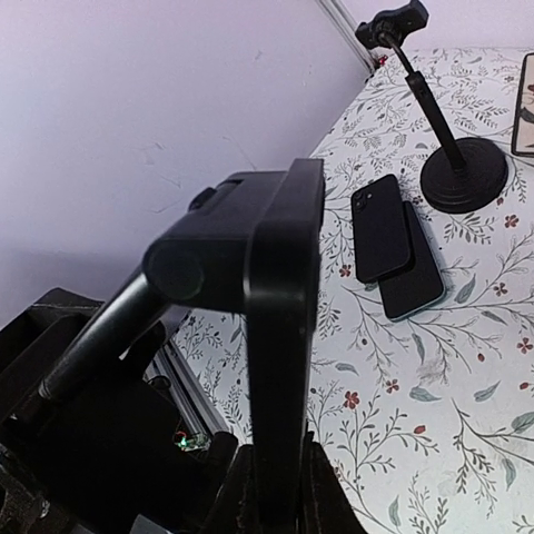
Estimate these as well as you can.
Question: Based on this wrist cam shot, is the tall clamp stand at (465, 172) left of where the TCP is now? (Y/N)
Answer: N

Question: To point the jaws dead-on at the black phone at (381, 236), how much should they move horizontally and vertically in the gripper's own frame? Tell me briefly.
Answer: Go 12.4 cm right and 6.6 cm down.

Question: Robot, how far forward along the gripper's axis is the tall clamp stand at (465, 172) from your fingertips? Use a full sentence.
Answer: The tall clamp stand at (465, 172) lies ahead of the gripper tips, along the gripper axis, by 33.5 cm.

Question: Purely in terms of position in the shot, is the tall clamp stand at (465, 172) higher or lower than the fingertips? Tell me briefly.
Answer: The tall clamp stand at (465, 172) is higher in the shot.

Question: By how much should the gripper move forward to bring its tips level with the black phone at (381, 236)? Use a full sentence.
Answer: Depth-wise, along the approach, the black phone at (381, 236) lies in front of the fingers by 34.2 cm.

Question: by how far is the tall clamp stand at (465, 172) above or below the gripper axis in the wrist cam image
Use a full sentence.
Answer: On the wrist cam picture, the tall clamp stand at (465, 172) is away from where the fingers aim, vertically, by 1.7 cm up.

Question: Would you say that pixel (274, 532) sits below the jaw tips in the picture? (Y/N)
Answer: Y.

